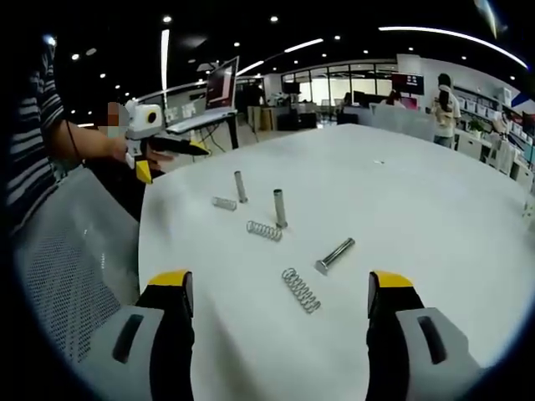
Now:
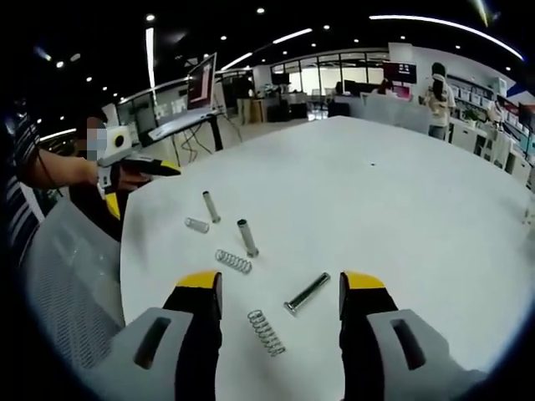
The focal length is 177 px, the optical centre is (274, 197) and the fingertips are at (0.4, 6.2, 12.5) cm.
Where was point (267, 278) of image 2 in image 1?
[297, 244]
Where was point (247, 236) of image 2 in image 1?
[279, 206]
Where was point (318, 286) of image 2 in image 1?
[346, 248]
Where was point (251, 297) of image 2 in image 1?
[283, 259]
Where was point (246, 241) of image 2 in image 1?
[278, 211]
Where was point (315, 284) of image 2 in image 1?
[343, 246]
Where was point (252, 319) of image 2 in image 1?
[286, 277]
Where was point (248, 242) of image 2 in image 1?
[280, 213]
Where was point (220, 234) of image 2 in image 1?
[248, 211]
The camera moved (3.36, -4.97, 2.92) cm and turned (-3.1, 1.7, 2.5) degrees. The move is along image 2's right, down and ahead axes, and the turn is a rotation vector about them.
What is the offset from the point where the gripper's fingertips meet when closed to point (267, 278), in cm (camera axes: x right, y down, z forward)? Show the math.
In image 1: (297, 244)
Lens distortion: too large to triangulate
Depth by eye ~ 19.4 cm
Right of the camera ~ -0.9 cm
Down from the camera ~ 9.6 cm
From the fingertips = (right, down, depth) - fingertips = (-0.9, 9.6, 19.4) - (0.4, 6.2, 12.5) = (-1.3, 3.4, 6.9) cm
Between the fingers? no
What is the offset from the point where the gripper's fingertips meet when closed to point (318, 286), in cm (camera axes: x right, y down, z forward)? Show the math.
In image 1: (346, 248)
Lens distortion: too large to triangulate
Depth by eye ~ 16.9 cm
Right of the camera ~ 4.8 cm
Down from the camera ~ 9.6 cm
From the fingertips = (right, down, depth) - fingertips = (4.8, 9.6, 16.9) - (0.4, 6.2, 12.5) = (4.4, 3.4, 4.4) cm
Between the fingers? no
